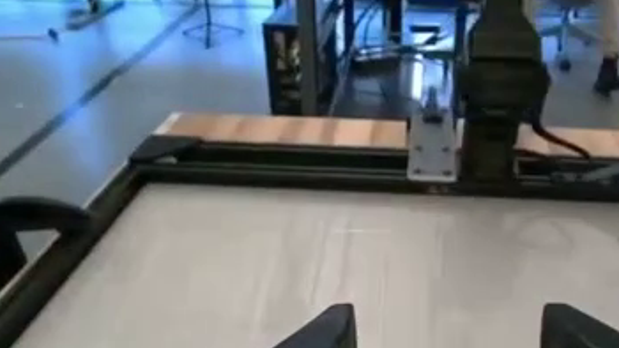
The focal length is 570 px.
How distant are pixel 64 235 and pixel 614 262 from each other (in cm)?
48.6

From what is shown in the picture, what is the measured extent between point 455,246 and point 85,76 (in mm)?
3239

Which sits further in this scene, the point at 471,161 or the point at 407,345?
the point at 471,161

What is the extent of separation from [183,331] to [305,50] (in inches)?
63.93

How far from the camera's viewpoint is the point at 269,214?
574 millimetres

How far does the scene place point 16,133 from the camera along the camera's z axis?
2809mm

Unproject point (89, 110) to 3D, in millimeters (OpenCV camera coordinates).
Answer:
(-1049, -297, 3007)

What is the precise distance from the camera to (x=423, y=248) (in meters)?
0.509

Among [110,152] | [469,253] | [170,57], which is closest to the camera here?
[469,253]

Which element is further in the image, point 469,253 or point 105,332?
point 469,253

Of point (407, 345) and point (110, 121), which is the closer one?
point (407, 345)

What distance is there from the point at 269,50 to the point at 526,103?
7.014 ft

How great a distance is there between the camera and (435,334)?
1.357 feet

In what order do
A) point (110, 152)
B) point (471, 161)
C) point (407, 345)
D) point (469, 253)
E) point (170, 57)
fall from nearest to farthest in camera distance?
point (407, 345), point (469, 253), point (471, 161), point (110, 152), point (170, 57)

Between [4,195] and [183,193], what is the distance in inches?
77.67

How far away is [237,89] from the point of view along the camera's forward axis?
3190 millimetres

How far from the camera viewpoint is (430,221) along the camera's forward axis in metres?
0.546

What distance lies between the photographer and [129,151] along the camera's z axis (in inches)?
102.53

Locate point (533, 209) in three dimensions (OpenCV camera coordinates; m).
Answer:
(0.227, 0.035, 0.555)

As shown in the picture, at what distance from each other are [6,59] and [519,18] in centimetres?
373.2

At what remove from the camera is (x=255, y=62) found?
355.1 cm

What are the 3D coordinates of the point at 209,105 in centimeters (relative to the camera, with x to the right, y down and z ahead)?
(-48.1, -33.5, 300.9)

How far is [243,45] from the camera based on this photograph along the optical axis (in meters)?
3.820
